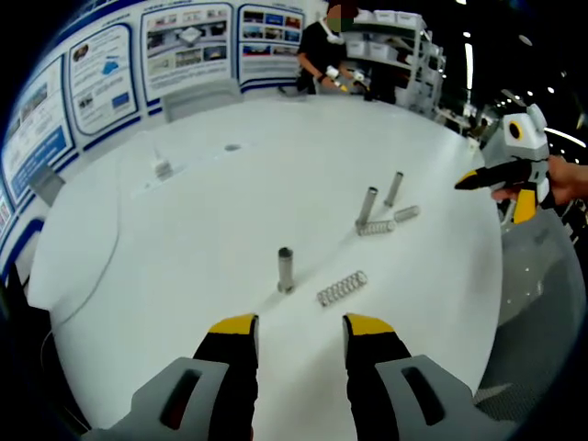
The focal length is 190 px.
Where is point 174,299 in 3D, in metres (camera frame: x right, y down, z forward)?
(-0.128, 0.078, 0.163)

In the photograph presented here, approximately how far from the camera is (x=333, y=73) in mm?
997

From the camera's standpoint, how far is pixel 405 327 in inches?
6.03

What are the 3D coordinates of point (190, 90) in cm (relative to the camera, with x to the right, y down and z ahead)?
(-51.3, -64.8, 66.9)

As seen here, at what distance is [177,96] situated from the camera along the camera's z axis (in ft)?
2.108

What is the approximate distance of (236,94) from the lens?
2.770ft

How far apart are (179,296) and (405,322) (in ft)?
0.764

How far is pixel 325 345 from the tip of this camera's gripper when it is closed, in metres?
0.059

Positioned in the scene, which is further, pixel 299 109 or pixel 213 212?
pixel 299 109

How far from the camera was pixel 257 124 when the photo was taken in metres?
0.544

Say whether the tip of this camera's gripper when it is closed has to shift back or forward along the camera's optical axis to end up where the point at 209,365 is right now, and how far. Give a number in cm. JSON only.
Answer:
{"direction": "back", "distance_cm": 5.9}

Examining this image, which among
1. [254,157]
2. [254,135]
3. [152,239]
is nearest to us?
[152,239]

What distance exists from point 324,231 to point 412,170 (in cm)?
30.5

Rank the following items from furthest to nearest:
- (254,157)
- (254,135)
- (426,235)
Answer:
(254,135) > (254,157) > (426,235)

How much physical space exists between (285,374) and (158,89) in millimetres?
2157

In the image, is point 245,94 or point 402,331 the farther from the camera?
point 245,94

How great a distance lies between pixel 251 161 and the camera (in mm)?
363

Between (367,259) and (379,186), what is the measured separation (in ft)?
0.544

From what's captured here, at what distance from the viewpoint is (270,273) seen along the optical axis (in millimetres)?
196

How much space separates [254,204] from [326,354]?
21.0 centimetres

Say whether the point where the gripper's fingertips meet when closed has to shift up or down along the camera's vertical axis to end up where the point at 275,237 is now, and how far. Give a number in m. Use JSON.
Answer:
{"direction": "up", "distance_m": 0.044}

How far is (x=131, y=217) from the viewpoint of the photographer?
0.790ft

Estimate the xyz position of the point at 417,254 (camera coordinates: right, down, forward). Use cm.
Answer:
(15.7, 3.8, 21.8)

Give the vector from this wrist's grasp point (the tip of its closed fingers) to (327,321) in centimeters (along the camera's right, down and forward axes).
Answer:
(2.4, 2.9, 4.7)

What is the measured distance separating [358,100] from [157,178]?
1.358 metres

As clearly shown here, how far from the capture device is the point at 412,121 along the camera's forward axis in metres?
0.862

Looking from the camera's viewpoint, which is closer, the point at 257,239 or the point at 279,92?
the point at 257,239
